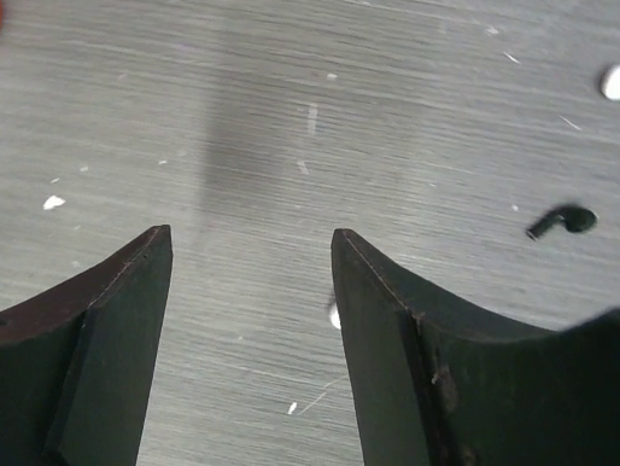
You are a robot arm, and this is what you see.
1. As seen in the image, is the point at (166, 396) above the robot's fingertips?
No
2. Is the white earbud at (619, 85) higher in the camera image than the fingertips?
Yes
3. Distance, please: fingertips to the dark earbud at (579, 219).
20.5 cm
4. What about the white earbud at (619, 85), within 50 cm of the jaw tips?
Yes
